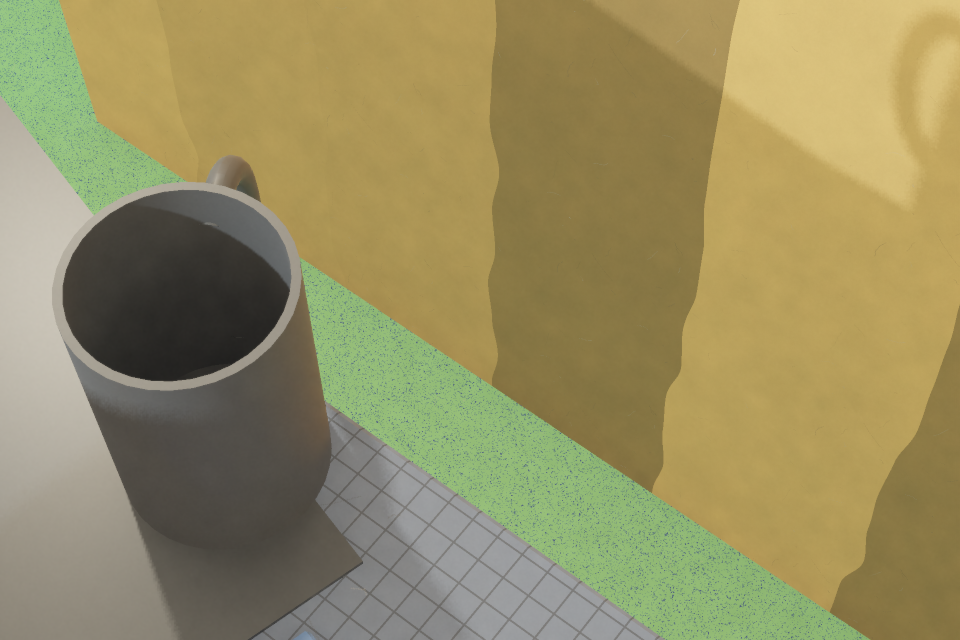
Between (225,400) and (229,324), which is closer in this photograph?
(225,400)

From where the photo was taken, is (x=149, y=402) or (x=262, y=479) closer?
(x=149, y=402)

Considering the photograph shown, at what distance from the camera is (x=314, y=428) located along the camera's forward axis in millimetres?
566

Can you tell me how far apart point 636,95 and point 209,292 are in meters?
0.462

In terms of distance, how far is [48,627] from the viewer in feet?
1.878

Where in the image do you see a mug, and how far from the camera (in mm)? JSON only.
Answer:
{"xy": [192, 318], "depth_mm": 592}

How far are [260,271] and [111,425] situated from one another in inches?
2.78

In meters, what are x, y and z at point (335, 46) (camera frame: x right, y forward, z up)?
(-0.098, 1.174, 0.186)

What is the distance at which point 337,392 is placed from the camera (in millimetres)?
1404

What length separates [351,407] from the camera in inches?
54.98

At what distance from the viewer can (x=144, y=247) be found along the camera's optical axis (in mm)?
549

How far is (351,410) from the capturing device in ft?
4.577

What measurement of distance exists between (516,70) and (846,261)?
233 millimetres

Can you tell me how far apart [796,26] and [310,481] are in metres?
0.402

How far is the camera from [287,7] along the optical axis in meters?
1.179

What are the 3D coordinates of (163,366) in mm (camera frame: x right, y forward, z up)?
(-111, 606, -16)

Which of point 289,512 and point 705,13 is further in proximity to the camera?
point 705,13

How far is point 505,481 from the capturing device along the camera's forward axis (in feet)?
4.463
